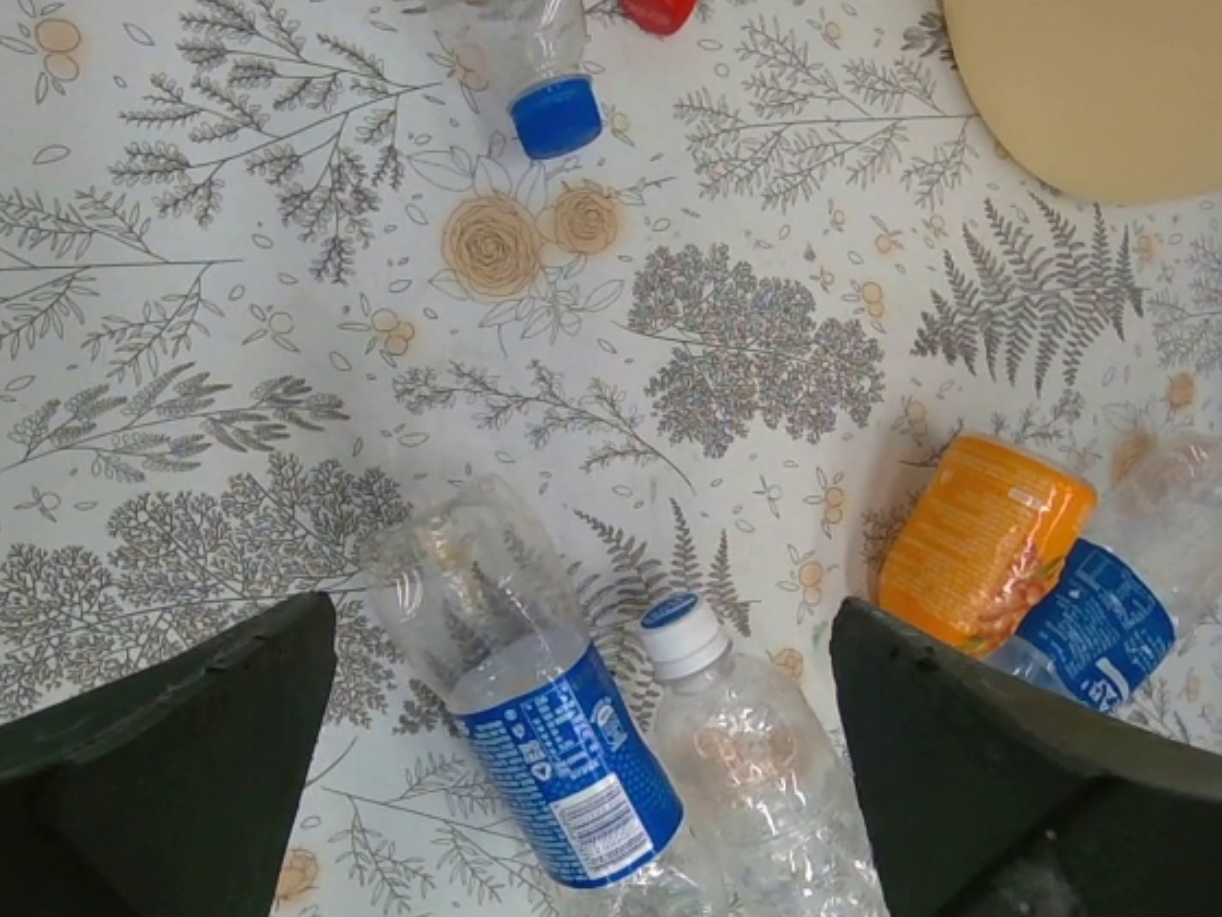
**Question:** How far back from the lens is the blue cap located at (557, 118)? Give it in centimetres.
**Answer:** It's 29.2 centimetres away.

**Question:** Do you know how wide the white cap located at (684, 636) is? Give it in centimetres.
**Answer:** Approximately 2.9 centimetres.

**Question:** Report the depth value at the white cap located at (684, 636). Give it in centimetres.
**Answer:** The depth is 31.4 centimetres.

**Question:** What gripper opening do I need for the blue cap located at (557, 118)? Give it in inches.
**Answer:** 1.1 inches or so.

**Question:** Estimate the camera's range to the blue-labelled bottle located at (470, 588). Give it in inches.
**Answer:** It's roughly 11.6 inches from the lens.

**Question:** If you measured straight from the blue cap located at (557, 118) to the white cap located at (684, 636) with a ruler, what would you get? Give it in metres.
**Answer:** ~0.188 metres

